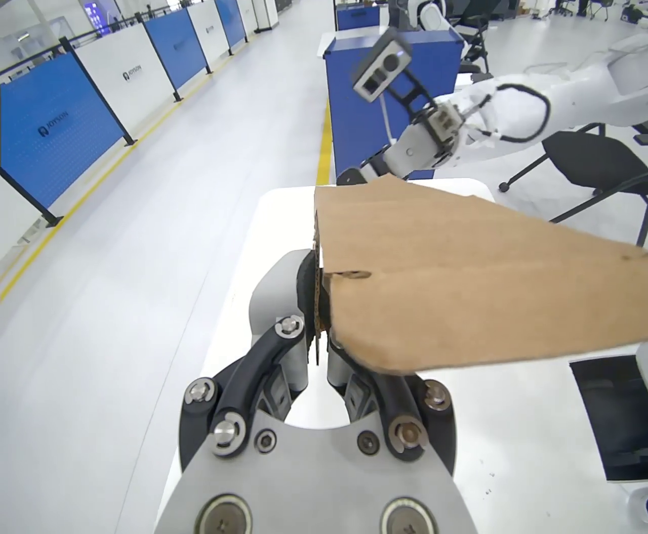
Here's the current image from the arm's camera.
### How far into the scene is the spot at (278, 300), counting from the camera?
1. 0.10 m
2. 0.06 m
1

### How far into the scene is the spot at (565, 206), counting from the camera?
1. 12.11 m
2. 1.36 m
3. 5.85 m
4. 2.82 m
2

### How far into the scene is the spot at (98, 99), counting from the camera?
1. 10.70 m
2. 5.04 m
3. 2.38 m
3

